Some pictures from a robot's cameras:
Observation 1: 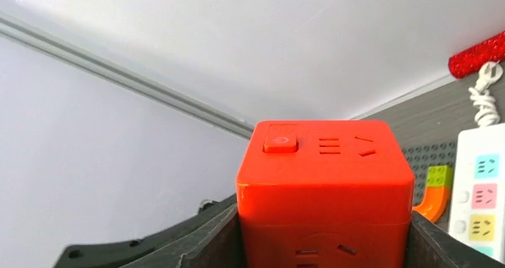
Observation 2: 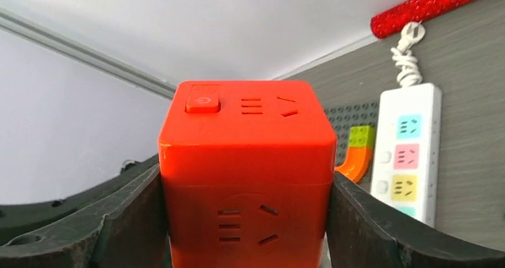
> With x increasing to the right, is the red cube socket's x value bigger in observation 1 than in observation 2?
yes
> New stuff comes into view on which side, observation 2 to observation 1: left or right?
left
